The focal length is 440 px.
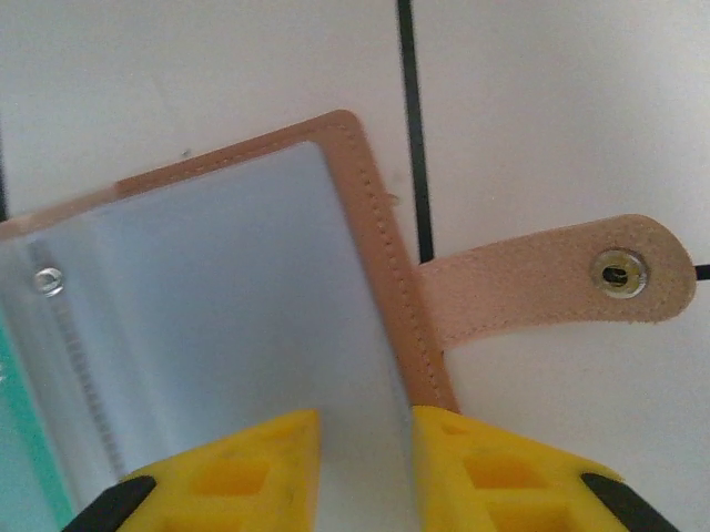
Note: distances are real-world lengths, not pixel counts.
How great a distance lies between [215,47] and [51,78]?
39mm

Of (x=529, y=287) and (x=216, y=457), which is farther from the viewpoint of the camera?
(x=529, y=287)

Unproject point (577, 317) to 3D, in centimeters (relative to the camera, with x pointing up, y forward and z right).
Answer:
(-1.2, 10.9, 5.6)

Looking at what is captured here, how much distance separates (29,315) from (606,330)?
0.462ft

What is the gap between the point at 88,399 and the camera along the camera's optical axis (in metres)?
0.102

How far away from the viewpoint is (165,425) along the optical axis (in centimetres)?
10.4

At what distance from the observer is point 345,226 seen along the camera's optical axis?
0.107m

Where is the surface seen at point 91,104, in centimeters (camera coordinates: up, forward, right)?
(3.9, 10.3, -6.2)

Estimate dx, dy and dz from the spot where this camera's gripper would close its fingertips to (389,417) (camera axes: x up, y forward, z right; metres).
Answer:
(-0.002, 0.015, 0.007)

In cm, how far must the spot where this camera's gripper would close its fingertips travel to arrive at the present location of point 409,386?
2.0

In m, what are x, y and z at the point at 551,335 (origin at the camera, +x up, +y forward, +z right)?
(-0.016, 0.111, 0.050)

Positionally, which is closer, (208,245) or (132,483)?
(132,483)

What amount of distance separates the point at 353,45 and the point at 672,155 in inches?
3.40

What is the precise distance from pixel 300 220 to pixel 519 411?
0.241 feet

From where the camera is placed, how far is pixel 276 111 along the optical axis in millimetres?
105

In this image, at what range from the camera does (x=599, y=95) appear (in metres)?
0.110

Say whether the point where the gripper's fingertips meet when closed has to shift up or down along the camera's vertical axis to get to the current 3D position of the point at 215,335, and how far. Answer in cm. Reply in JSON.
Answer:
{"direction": "up", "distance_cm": 1.9}

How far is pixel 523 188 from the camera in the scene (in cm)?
11.0

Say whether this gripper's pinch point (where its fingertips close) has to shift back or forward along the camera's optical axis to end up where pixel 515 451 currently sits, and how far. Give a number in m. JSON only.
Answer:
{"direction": "back", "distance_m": 0.024}

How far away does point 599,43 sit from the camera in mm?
110

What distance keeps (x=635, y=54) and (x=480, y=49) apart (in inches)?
1.59

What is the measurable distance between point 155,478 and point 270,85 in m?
0.086

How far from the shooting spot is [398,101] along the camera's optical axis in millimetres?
107

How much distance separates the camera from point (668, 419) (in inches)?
4.47

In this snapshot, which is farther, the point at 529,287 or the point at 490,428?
the point at 529,287
